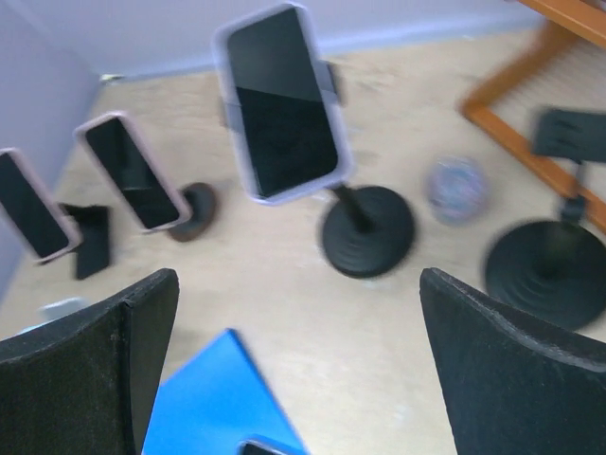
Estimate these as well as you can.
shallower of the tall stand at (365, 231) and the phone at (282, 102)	The phone
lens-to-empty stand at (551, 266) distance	13.8 in
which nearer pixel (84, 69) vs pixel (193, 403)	Pixel (193, 403)
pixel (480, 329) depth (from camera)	4.0 in
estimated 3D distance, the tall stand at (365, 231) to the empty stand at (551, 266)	7.2 in
